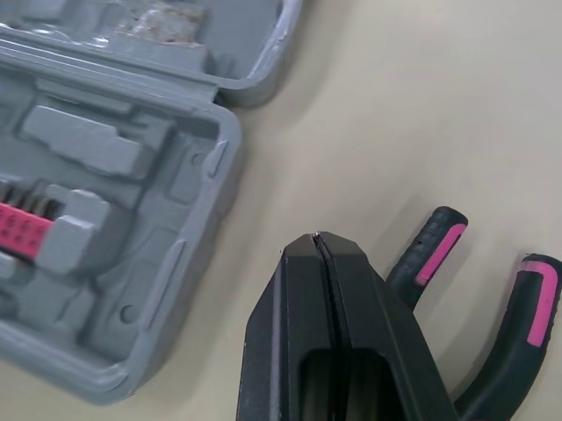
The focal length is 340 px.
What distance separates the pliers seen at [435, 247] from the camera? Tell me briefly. Estimated at 12.8 cm.
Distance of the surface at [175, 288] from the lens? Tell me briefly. About 12.3 cm.
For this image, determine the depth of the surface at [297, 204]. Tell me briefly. Around 15.0 cm.
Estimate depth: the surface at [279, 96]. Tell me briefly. Depth: 16.8 cm.
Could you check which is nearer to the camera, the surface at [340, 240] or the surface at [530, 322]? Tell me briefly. The surface at [340, 240] is nearer the lens.
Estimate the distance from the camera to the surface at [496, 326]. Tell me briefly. Roughly 12.7 cm from the viewpoint.
